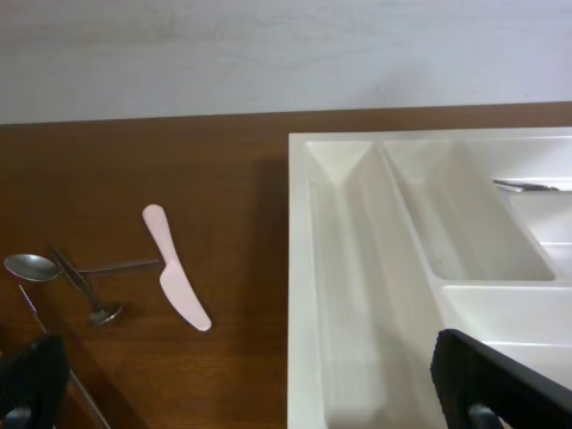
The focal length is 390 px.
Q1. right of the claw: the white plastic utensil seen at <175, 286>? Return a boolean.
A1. false

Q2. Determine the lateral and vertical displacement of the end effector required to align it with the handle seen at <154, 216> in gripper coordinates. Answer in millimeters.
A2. Shift 103 mm left and 106 mm down.

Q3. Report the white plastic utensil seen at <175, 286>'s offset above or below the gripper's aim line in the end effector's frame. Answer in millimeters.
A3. Shift 123 mm down.

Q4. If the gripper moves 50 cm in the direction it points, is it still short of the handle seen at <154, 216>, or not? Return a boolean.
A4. false

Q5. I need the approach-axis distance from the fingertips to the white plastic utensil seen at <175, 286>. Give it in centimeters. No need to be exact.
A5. 19 cm more.

